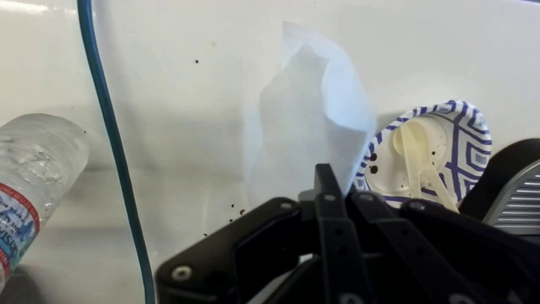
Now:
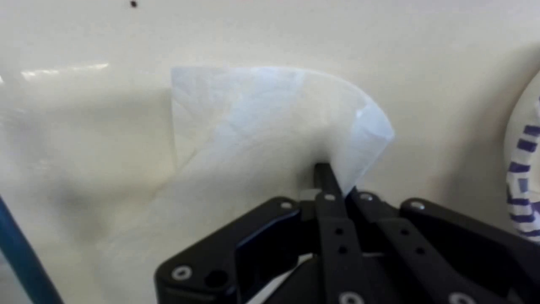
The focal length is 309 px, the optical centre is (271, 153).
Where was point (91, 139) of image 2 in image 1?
[155, 118]
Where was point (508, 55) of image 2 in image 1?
[374, 116]
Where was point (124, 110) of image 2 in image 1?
[176, 107]
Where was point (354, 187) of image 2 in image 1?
on the gripper
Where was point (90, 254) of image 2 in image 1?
[136, 176]
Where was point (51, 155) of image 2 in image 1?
[133, 121]
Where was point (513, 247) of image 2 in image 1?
on the gripper
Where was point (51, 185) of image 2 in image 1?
[128, 136]
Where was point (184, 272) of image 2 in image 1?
on the gripper
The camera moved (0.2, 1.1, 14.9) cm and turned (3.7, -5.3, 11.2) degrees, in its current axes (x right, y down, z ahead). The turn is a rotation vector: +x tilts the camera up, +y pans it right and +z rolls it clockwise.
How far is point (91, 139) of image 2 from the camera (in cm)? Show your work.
Same point in image 1: (155, 118)
Lens distortion: small
Corrected for the turn = (155, 118) rotated by (-3.7, 5.3, -11.2) degrees = (184, 158)
Disparity in x = 184 - 91 = 93 px
Pixels from centre = 184 - 271 = -87 px
Depth = (focal length · move right - pixels from centre · move ahead) / disparity = (309 · 0.2 - (-87) · 14.9) / 93 = (61.8 - (-1296.3)) / 93 = 1358.1 / 93 = 14.6 cm
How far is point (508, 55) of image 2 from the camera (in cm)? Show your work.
Same point in image 1: (374, 116)
Lens distortion: small
Corrected for the turn = (374, 116) rotated by (-3.7, 5.3, -11.2) degrees = (398, 112)
Disparity in x = 398 - 508 = -110 px
Pixels from centre = 398 - 271 = 127 px
Depth = (focal length · move right - pixels from centre · move ahead) / disparity = (309 · 0.2 - 127 · 14.9) / (-110) = (61.8 - 1892.3) / (-110) = -1830.5 / (-110) = 16.6 cm
